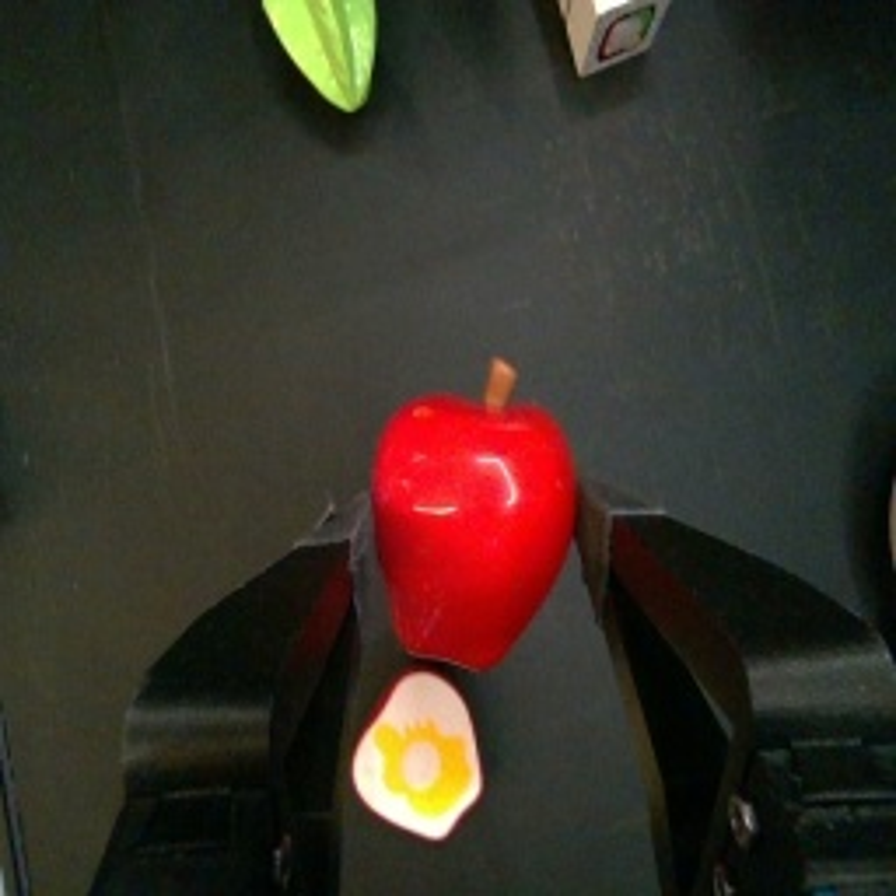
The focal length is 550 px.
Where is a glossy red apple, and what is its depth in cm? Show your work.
Pixel: (477, 526)
Opposite edges: (372, 514), (575, 514)
Apparent size = 575 - 372 = 203 px
Actual size ≈ 4.8 cm
Depth = focal length * actual size / apparent size = 550 * 4.8 / 203 = 13.0 cm
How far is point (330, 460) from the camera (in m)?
0.282
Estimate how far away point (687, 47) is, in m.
0.292
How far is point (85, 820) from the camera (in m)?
0.274
